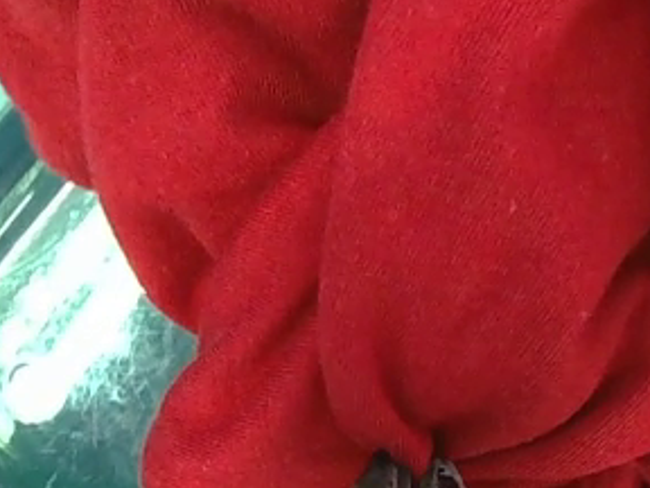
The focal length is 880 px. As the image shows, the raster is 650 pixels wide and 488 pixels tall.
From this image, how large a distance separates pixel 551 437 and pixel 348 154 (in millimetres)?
52

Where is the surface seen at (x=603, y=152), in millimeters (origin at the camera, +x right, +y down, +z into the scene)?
(37, -12, 117)

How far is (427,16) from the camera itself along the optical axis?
4.28 inches

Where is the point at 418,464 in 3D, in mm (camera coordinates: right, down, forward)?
(14, 32, 127)

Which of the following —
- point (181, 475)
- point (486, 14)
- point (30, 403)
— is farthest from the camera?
point (30, 403)

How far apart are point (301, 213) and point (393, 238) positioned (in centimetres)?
1.6

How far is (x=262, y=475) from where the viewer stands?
134mm

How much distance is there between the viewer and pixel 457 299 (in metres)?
0.117

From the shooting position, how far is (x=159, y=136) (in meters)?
0.123

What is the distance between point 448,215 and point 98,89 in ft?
0.158

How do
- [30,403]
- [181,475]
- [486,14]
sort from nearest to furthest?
[486,14], [181,475], [30,403]

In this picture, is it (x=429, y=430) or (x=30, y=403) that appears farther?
(x=30, y=403)

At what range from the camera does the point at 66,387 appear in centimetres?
22.2

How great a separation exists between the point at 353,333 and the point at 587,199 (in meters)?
0.036

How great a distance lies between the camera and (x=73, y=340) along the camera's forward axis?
0.727ft

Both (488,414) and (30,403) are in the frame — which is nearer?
(488,414)

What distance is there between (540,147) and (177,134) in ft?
0.157

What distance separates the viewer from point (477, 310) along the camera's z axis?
0.384ft

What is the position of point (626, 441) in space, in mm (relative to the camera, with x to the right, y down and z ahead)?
(45, 29, 125)

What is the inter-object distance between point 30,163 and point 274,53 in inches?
4.56

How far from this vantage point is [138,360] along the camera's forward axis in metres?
0.223

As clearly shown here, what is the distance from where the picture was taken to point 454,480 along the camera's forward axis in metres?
0.121

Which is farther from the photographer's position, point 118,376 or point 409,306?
point 118,376
